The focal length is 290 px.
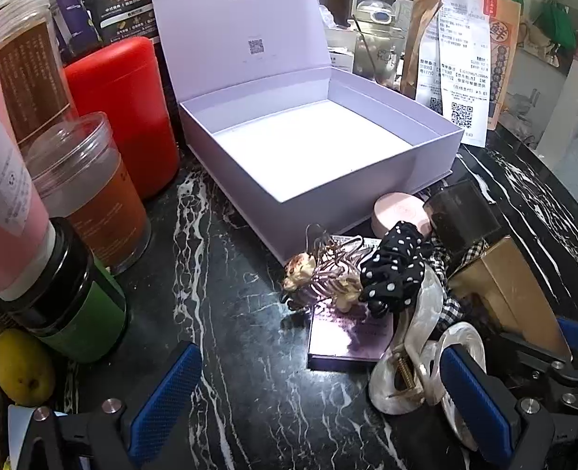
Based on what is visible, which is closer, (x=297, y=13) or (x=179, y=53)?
(x=179, y=53)

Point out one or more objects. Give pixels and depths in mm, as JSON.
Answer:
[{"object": "black marble table", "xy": [249, 436], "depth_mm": 130}, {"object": "lilac box", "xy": [319, 150], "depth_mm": 301}]

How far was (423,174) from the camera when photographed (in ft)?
0.798

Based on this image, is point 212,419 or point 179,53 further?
point 179,53

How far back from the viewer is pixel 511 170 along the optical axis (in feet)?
0.979

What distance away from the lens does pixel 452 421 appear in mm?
118

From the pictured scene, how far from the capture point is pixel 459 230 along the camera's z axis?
6.52 inches

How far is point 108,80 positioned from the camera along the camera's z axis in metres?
0.168

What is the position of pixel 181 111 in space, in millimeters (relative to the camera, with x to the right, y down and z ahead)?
(-120, -138, 284)

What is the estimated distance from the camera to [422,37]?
284 millimetres

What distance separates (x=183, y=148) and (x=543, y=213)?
1.458 ft

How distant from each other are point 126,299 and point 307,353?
14.0 centimetres

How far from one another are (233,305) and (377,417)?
0.379ft

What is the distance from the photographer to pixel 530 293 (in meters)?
0.124

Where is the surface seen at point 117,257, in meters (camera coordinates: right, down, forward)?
(-0.135, 0.014, 0.196)

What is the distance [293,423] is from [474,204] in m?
0.183

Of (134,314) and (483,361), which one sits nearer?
(483,361)

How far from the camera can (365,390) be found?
145 mm
